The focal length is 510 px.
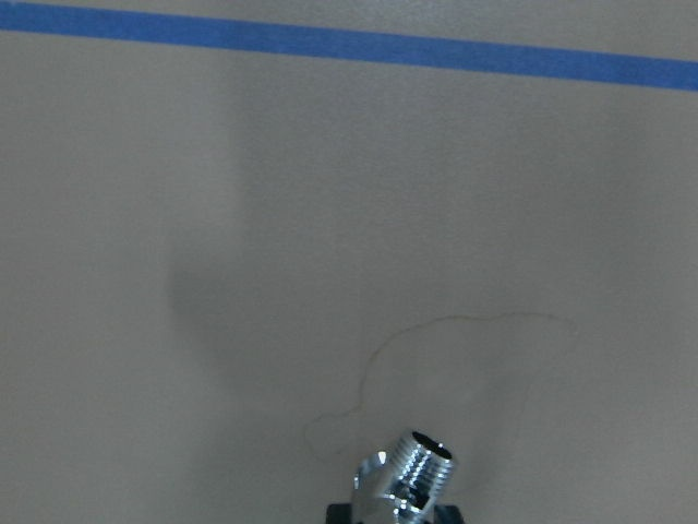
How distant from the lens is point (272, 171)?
0.184 m

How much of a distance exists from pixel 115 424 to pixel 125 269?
59 mm

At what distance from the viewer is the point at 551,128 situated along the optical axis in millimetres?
182

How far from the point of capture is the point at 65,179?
18.5 cm

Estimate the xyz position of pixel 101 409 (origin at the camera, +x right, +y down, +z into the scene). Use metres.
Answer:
(-0.093, 0.056, 0.191)

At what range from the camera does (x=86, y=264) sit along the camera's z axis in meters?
0.187

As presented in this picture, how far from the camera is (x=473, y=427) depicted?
7.51 inches

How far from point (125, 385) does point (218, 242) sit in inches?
2.56

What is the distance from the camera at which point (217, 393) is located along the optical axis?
190 millimetres

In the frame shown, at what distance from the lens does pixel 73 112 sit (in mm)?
183

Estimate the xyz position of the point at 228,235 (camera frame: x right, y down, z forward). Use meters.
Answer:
(-0.044, -0.010, 0.186)

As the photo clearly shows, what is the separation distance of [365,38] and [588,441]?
0.559 feet

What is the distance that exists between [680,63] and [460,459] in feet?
0.540

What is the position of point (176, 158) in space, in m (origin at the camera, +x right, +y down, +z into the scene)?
(-0.063, -0.037, 0.184)

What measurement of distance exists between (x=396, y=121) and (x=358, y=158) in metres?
0.019

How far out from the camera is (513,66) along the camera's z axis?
180 millimetres

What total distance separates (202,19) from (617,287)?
179 millimetres

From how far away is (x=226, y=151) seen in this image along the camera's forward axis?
0.602 ft
